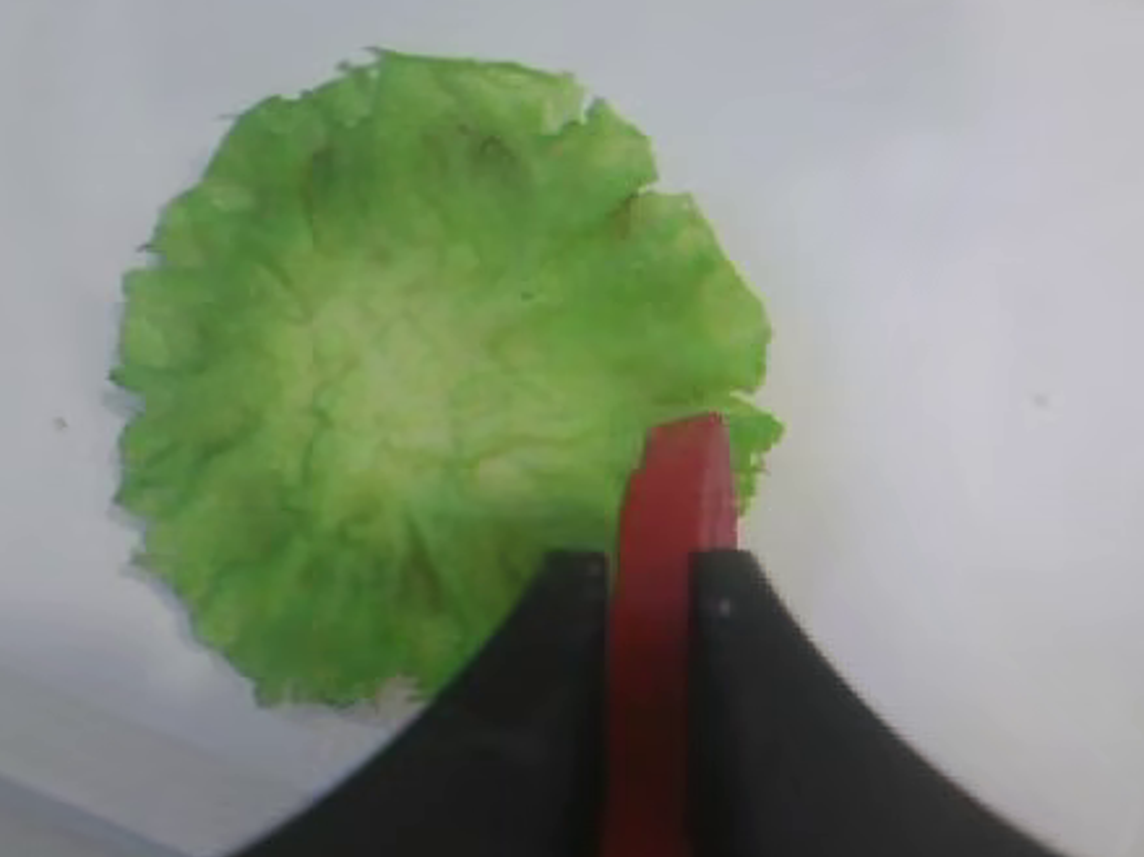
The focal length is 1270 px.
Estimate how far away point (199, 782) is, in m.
0.238
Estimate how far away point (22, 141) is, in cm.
25.5
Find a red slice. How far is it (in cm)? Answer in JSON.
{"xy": [678, 506], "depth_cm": 13.7}
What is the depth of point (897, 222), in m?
0.248
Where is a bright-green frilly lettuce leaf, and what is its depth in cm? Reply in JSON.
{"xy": [423, 308], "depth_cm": 22.9}
